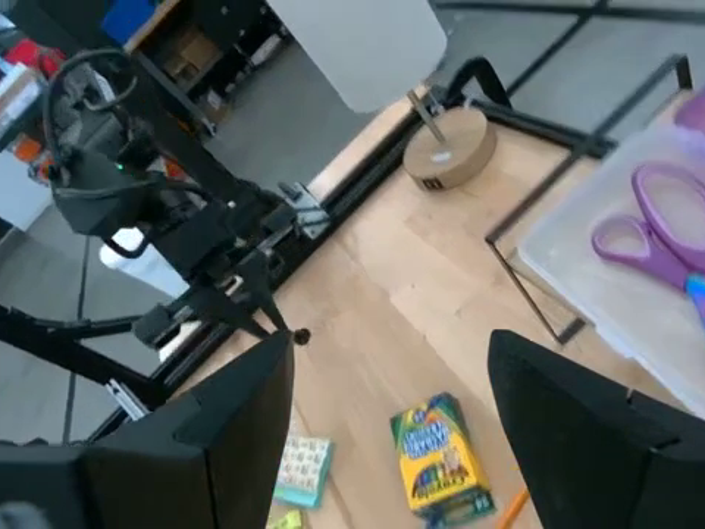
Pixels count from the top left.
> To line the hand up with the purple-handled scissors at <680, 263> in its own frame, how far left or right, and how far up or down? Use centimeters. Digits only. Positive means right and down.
[+20, +4]
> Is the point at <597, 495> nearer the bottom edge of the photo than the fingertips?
yes
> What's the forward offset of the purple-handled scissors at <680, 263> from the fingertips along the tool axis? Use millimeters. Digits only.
178
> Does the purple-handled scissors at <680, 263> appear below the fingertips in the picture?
no
